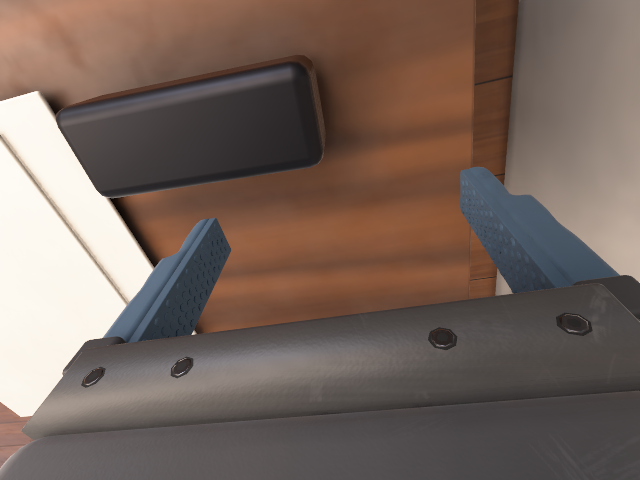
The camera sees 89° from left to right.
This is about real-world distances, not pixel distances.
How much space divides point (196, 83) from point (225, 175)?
44mm

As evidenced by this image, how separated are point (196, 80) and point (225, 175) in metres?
0.045

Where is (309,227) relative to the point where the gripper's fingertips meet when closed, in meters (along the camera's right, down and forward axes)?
(-0.015, 0.003, 0.085)

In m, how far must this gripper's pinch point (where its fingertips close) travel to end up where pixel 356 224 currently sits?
0.084

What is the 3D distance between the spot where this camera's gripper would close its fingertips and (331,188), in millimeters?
71

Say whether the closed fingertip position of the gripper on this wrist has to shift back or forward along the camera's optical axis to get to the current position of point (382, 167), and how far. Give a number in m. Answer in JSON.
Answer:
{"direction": "forward", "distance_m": 0.057}

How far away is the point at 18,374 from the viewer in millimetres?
343

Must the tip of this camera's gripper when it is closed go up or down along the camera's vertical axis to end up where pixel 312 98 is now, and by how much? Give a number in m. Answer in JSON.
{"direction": "up", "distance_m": 0.053}

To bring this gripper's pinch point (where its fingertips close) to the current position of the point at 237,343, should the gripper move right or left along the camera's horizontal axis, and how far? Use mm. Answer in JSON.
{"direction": "left", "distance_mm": 24}

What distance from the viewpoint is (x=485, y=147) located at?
3.178 ft

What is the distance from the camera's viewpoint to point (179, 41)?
17.6 centimetres

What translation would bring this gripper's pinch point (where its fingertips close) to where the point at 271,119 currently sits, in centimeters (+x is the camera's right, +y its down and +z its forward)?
(-3.0, -4.4, 0.0)

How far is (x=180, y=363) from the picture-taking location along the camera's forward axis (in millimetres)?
66

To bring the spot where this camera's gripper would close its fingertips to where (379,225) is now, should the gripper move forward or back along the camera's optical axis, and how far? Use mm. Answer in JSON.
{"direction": "forward", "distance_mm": 81}

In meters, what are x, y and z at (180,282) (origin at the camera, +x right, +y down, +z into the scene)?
(-0.051, 0.016, 0.120)

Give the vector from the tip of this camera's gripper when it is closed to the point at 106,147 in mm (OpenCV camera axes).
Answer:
(-114, -34, 12)

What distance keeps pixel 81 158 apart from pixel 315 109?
0.123 meters

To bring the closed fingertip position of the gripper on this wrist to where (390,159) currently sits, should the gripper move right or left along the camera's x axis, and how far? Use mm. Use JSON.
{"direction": "right", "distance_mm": 37}

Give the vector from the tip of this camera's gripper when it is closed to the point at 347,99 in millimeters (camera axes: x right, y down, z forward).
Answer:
(9, -68, 35)

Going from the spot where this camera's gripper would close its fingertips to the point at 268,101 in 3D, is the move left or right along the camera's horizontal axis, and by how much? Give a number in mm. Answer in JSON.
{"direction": "left", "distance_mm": 30}
